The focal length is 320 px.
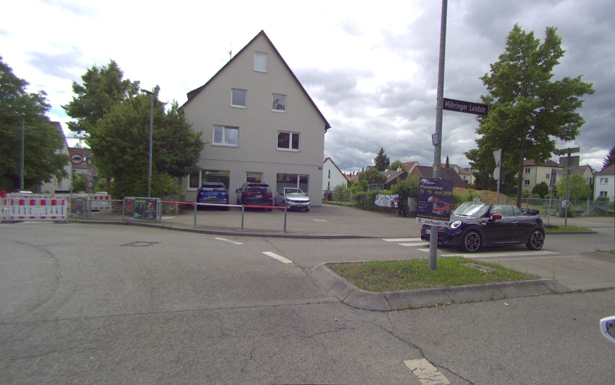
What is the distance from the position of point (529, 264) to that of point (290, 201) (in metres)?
13.9

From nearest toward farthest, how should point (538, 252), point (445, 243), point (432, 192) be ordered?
point (432, 192), point (538, 252), point (445, 243)

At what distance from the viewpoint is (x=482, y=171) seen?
79.0 m

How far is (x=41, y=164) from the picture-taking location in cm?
4310

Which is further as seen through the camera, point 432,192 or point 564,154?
point 564,154

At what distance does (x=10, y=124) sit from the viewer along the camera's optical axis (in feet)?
127

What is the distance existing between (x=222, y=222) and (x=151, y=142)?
7.55 meters

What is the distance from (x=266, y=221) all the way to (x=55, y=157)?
4504 cm

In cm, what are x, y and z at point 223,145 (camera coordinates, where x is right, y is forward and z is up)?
(-629, 2283, 345)

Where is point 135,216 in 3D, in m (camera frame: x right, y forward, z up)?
(-7.49, 13.51, -0.89)

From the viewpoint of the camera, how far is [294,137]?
29666 mm

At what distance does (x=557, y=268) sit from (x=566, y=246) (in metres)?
4.18

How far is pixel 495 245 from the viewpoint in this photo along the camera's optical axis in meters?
9.83

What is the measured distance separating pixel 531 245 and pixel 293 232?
7618 mm

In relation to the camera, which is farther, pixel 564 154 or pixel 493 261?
pixel 564 154

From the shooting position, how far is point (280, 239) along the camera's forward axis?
9.89 metres

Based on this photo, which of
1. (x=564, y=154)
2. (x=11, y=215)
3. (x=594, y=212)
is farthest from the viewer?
(x=594, y=212)

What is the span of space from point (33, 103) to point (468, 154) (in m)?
52.8

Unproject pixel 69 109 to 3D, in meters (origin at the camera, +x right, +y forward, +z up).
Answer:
(-18.96, 24.89, 6.42)

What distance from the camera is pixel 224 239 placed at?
9.80m

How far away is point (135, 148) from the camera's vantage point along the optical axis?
16399 mm

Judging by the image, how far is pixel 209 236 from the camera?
401 inches

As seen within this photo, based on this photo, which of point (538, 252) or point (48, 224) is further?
point (48, 224)
